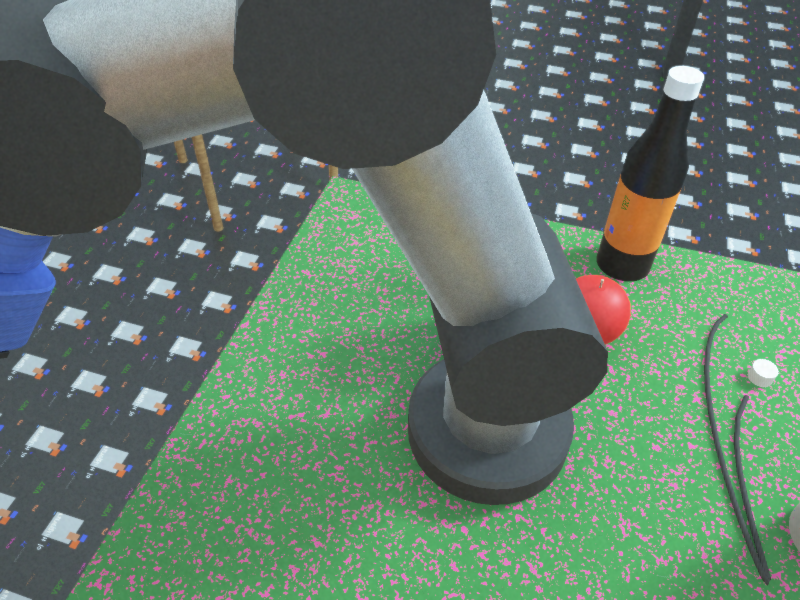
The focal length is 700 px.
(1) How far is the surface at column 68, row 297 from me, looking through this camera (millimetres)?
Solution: 1903mm
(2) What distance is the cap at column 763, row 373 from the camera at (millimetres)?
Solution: 668mm
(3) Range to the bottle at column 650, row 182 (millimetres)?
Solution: 675mm
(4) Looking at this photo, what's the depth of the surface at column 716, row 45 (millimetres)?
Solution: 2907mm
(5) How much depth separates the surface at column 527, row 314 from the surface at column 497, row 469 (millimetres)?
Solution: 123mm
